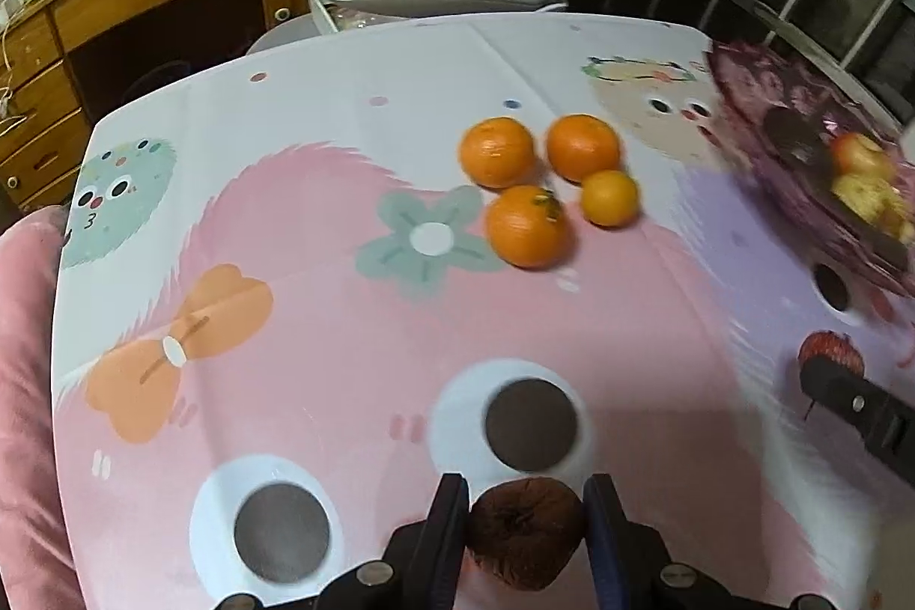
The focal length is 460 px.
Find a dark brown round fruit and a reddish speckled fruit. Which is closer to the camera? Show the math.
Dark brown round fruit: at (527, 525), depth ≈ 10.7 cm
Reddish speckled fruit: at (835, 346), depth ≈ 16.7 cm
Comparison: 10.7 < 16.7
Answer: dark brown round fruit
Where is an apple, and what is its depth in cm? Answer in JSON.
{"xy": [856, 153], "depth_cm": 26.8}
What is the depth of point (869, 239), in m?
0.215
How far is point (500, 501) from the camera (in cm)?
11.2
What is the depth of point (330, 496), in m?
0.165
